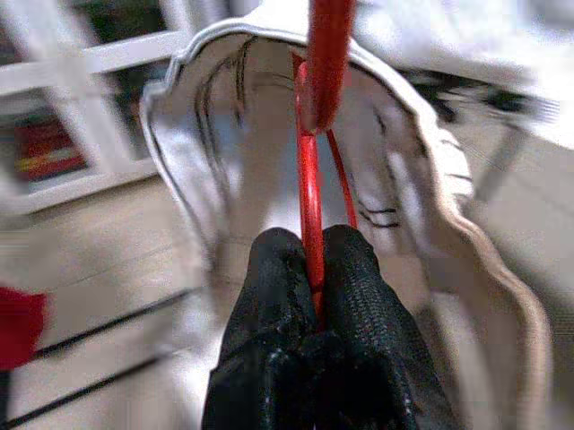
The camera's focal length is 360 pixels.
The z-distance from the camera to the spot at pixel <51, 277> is 37.7 inches.
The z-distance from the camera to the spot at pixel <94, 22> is 35.4 inches.
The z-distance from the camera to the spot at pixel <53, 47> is 35.1 inches.
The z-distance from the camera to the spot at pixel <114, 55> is 37.7 inches.
